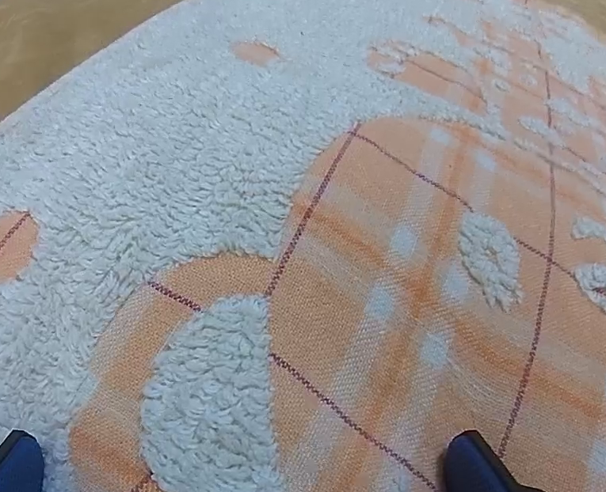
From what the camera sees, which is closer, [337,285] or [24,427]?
[24,427]

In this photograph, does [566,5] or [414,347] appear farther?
[566,5]

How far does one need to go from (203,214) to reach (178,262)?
0.70 inches

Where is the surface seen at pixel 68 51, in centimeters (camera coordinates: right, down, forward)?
(-10.7, -9.6, 20.0)

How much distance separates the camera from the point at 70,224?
4.86 inches

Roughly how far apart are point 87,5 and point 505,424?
0.299 meters

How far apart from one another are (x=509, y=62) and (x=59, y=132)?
0.233 m

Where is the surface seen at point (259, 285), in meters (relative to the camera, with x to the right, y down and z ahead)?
(-0.011, 0.010, 0.119)

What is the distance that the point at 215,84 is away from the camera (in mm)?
177

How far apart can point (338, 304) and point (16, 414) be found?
0.079 metres

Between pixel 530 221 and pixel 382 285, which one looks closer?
pixel 382 285

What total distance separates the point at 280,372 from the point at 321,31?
184 mm

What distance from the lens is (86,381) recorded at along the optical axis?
0.311 feet

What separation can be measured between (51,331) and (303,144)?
0.319 feet

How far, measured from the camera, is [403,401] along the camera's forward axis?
10.3cm

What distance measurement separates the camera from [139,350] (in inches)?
4.01

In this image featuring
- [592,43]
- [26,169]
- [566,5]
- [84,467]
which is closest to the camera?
[84,467]

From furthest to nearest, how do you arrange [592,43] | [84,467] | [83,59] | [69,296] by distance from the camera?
[592,43], [83,59], [69,296], [84,467]

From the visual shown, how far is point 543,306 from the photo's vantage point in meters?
0.127

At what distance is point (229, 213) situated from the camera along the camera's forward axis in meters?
0.133

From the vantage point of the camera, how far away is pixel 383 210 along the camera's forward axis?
14.2cm

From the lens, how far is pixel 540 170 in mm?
172

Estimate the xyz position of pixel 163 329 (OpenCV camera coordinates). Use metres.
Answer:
(-0.032, 0.019, 0.106)
